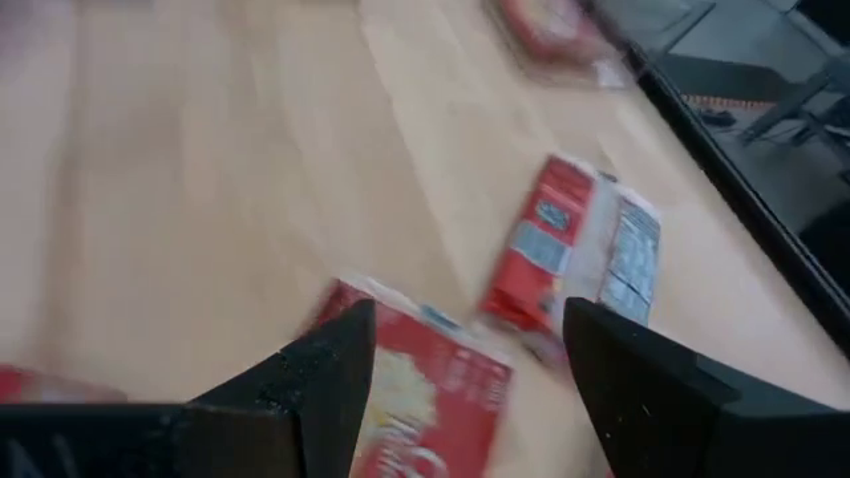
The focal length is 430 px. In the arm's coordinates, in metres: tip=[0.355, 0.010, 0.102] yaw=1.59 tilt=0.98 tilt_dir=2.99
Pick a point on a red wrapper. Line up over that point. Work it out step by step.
Red wrapper: at (441, 379)
Where the gripper would land: (391, 408)
Offset right in the picture ~ 0.023 m
Offset up in the picture ~ 0.016 m
Picture right, in the arm's axes = (cos(yaw), sin(yaw)) = (cos(1.59), sin(1.59)) = (-0.019, 1.000)
Picture up, in the arm's axes = (-sin(yaw), cos(yaw)) = (-1.000, -0.019)
Move = offset right * picture right + offset up * picture up = 0.023 * (-0.019, 1.000) + 0.016 * (-1.000, -0.019) = (-0.016, 0.023) m
New position = tip + move = (0.355, 0.010) + (-0.016, 0.023) = (0.339, 0.033) m
Length of the move = sqrt((-0.016)**2 + 0.023**2) = 0.028 m
Lined up before the move (within 0.02 m)? 0.028 >= 0.02, so no
